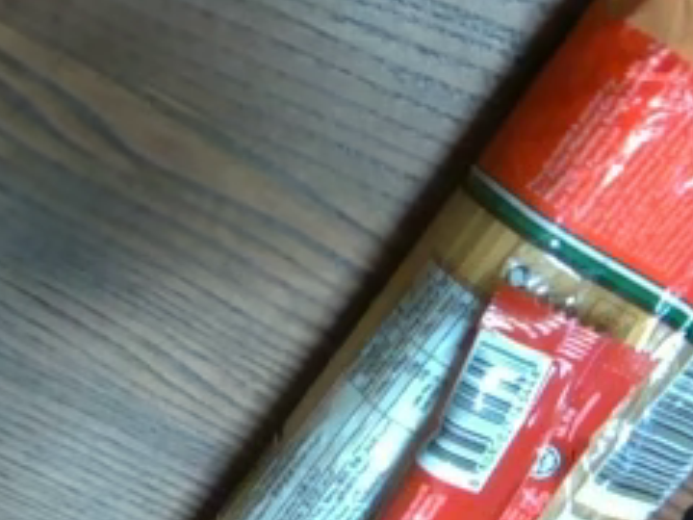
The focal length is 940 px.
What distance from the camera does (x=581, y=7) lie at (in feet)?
0.712

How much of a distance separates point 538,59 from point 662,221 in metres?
0.046

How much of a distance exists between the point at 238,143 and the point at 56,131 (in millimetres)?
42

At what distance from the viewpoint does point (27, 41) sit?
0.642 ft

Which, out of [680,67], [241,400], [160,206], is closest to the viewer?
[680,67]

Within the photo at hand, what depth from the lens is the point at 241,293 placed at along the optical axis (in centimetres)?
22.7

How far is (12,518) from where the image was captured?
0.788ft

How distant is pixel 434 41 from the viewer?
8.41 inches

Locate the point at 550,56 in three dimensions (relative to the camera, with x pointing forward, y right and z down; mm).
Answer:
(220, 44, -45)

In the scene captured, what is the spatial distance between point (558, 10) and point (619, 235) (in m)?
0.053

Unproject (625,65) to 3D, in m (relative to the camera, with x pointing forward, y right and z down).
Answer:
(0.192, 0.052, -0.038)

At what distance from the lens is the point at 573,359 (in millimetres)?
203

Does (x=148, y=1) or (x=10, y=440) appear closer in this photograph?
(x=148, y=1)

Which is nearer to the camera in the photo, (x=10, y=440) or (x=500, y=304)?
(x=500, y=304)

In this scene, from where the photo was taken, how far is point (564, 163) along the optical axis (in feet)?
0.645

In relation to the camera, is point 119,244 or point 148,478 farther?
point 148,478

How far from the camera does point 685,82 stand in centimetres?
19.2

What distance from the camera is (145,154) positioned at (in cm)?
21.0

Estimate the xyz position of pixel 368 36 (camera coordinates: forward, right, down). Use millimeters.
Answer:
(210, 4, -49)

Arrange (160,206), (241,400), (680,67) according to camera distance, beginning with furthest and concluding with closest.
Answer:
(241,400)
(160,206)
(680,67)

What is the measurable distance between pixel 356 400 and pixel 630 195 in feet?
0.232

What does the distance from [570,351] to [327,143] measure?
68 millimetres

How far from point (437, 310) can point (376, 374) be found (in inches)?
0.78
